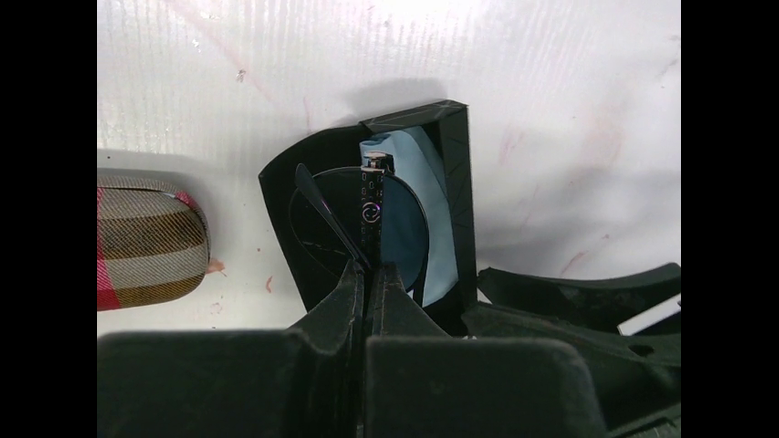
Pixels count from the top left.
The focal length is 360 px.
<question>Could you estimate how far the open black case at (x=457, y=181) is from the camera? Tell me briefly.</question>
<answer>I'd say 7.4 in.</answer>
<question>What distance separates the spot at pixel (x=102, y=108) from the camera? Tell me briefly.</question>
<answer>I'd say 6.0 in.</answer>
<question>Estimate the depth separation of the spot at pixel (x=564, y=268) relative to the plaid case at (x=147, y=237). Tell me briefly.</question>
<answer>Depth difference is 5.9 in.</answer>
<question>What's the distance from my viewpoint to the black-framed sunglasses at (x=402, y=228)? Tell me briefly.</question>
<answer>It's 5.7 in away.</answer>
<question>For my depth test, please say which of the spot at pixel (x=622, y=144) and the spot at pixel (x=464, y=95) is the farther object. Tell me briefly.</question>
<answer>That would be the spot at pixel (x=622, y=144).</answer>
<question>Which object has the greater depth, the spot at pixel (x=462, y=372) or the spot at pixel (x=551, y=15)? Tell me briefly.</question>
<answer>It's the spot at pixel (x=551, y=15).</answer>
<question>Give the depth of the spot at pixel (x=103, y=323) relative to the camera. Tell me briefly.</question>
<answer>I'd say 7.9 in.</answer>
